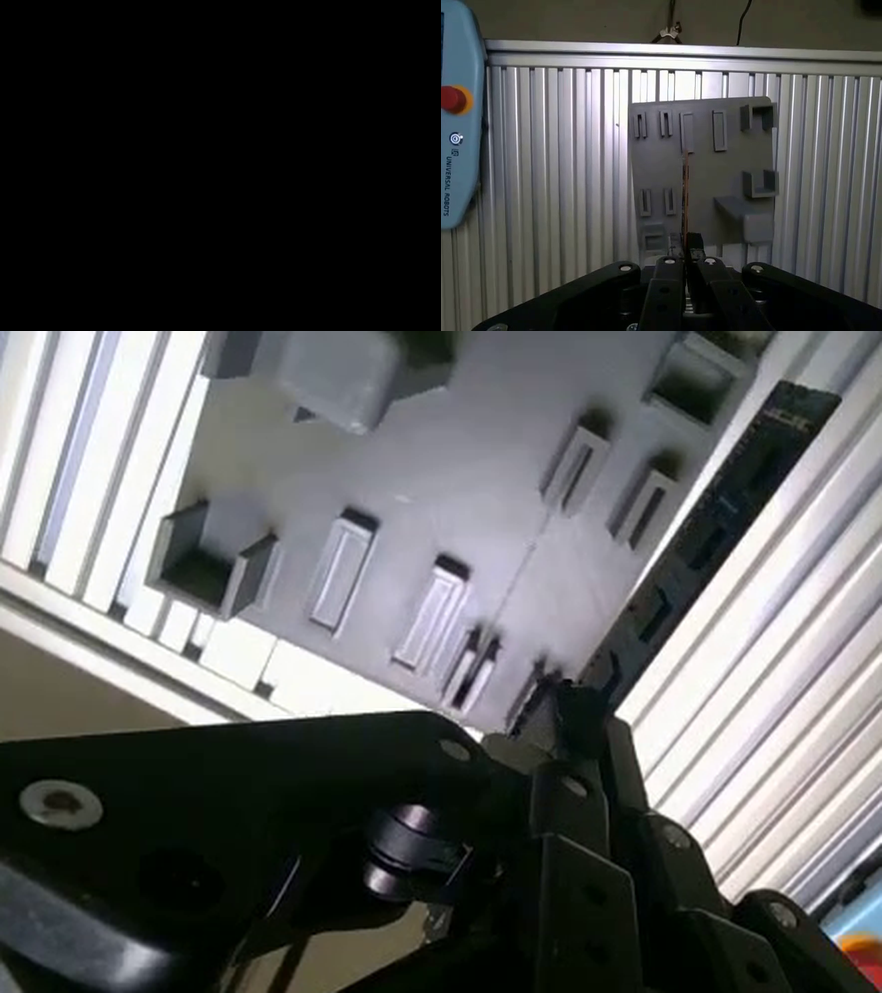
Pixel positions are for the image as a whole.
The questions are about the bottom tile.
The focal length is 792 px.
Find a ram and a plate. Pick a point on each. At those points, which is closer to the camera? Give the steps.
Ram: at (717, 516), depth ≈ 14.6 cm
Plate: at (455, 434), depth ≈ 34.6 cm
Compare the depths: 14.6 < 34.6
Closer: ram
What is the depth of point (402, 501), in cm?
36.0
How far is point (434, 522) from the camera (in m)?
0.364
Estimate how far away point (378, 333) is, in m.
0.208
